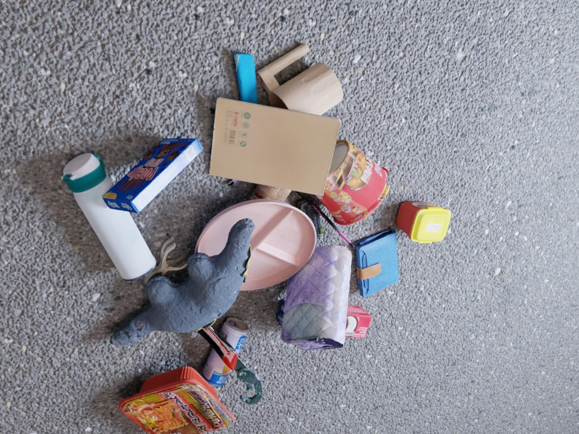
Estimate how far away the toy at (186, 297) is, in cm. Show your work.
Opposite edges: (111, 343), (250, 252)
Physical span parallel to the image plane ≈ 29.8 cm
Span in pixels = √((250 − 111)² + (343 − 252)²) = 166 px
Focal length ≈ 550 px
Depth = focal length × physical span / span in pixels = 550 × 29.8 / 166 = 98.7 cm
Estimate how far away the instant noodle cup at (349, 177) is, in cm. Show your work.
Opposite edges: (375, 162), (333, 219)
Physical span parallel to the image plane ≈ 13.2 cm
Span in pixels = √((375 − 333)² + (219 − 162)²) = 71 px
Depth = focal length × physical span / span in pixels = 550 × 13.2 / 71 = 102.3 cm
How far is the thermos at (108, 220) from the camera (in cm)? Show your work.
Opposite edges: (74, 157), (146, 274)
Physical span parallel to the image plane ≈ 22.9 cm
Span in pixels = √((146 − 74)² + (274 − 157)²) = 137 px
Depth = focal length × physical span / span in pixels = 550 × 22.9 / 137 = 91.9 cm
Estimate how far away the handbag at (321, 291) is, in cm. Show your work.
Opposite edges: (322, 245), (313, 350)
Physical span parallel to the image plane ≈ 20.2 cm
Span in pixels = √((322 − 313)² + (350 − 245)²) = 105 px
Depth = focal length × physical span / span in pixels = 550 × 20.2 / 105 = 105.8 cm
